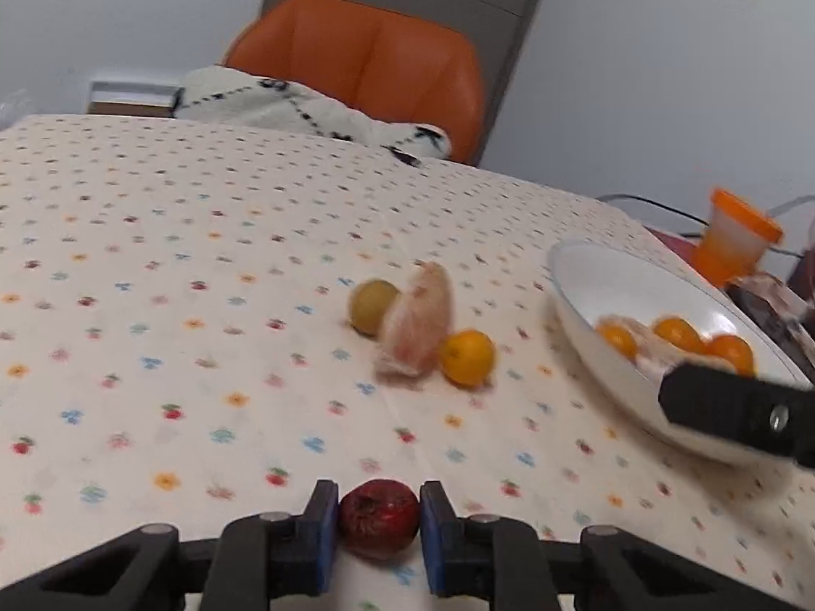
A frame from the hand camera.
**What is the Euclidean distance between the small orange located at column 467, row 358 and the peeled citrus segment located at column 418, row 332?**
2.6 centimeters

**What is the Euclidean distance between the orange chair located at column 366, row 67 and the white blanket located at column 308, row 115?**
19.2 centimeters

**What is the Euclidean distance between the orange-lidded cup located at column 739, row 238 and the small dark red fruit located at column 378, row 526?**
56.3 centimeters

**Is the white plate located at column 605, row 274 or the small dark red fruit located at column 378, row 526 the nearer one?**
the small dark red fruit

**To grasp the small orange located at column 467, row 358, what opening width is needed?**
2.4 centimeters

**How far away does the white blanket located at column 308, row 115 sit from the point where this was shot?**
79.4 centimeters

